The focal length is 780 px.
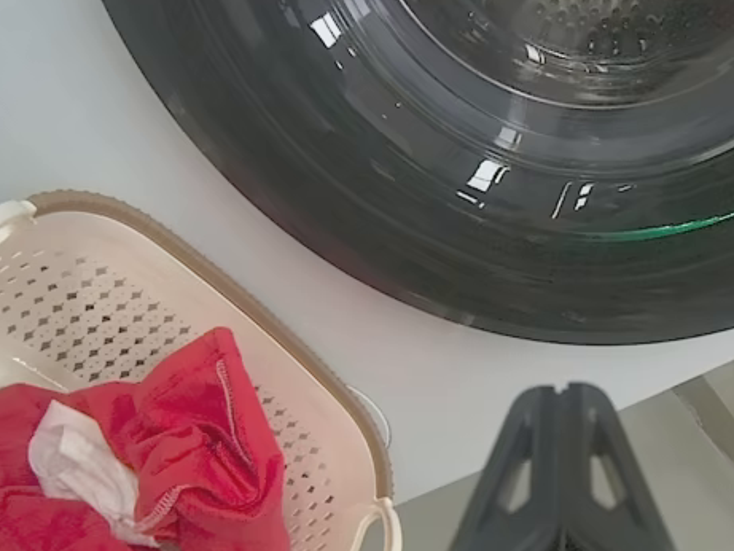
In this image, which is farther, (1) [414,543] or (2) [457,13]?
(1) [414,543]

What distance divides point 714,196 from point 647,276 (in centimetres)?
5.8

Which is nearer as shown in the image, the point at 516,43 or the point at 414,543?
the point at 516,43

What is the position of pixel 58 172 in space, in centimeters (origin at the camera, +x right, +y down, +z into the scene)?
(-18.2, -6.2, 52.8)

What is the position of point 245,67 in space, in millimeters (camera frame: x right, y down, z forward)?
(-58, -104, 415)

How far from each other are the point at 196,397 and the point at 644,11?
0.315 meters

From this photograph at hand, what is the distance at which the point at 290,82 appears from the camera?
1.373ft

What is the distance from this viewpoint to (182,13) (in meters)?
0.406

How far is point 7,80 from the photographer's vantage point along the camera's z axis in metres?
0.499

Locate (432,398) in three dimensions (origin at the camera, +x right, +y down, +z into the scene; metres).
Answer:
(0.047, 0.089, 0.561)

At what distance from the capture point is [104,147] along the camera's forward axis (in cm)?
50.6

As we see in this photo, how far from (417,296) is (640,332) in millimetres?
130

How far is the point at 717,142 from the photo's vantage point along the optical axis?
38.5 centimetres

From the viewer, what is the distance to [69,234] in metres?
0.497

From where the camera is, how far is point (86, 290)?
1.750ft

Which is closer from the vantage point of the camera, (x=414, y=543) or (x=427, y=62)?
(x=427, y=62)

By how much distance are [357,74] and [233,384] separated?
0.582 ft

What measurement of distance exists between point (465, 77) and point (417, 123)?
40mm

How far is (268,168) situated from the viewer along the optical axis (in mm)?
435

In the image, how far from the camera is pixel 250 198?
17.94 inches

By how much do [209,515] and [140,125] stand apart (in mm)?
226
